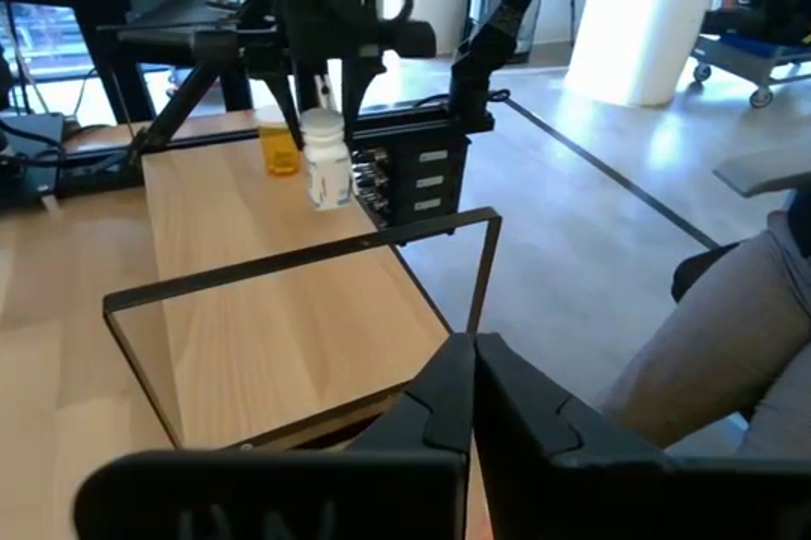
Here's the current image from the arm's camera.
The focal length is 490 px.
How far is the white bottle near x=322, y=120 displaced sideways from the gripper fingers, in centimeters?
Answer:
Just about 10.2 centimeters to the left.
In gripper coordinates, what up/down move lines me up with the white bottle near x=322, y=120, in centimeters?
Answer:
The gripper should go 3.8 centimeters up.
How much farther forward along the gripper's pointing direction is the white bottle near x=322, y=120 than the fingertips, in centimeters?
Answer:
Looks like 33.6 centimeters.
